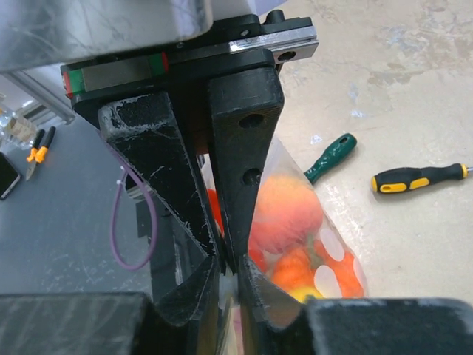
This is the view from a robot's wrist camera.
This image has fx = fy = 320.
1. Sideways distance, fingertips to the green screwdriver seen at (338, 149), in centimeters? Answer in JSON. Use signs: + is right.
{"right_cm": 14.9}
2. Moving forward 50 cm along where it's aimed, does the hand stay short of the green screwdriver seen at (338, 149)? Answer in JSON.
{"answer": false}
